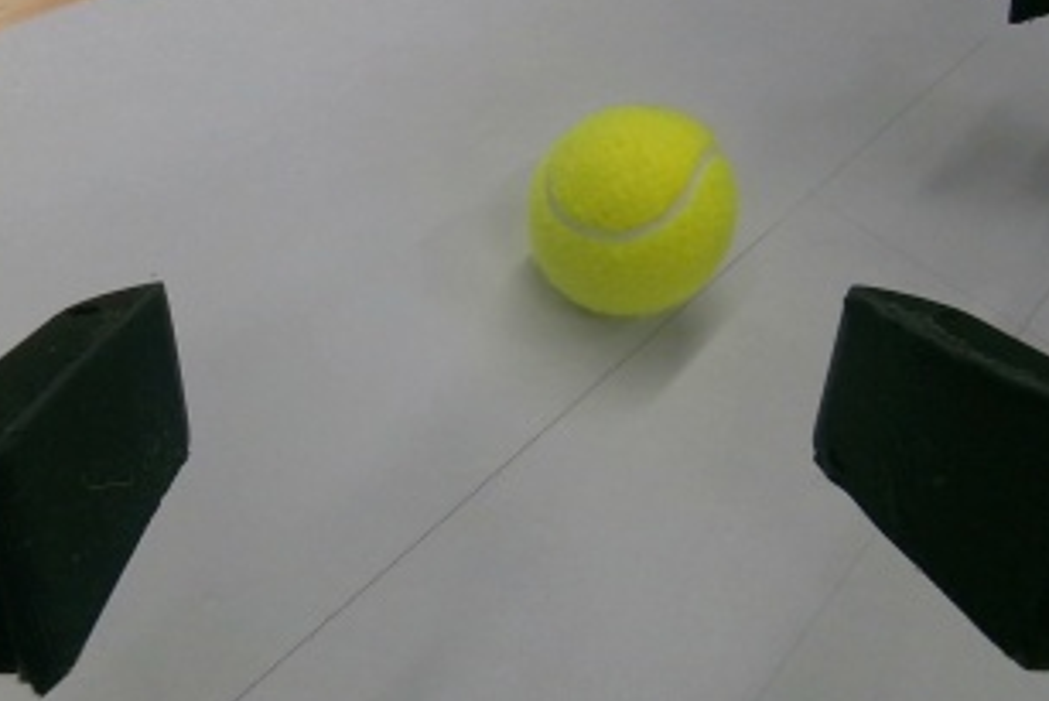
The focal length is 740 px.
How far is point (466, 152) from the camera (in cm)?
30.2
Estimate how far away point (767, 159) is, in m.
0.320
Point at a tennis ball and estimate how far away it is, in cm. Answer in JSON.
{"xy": [633, 186], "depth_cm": 21.0}
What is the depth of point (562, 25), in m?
0.362
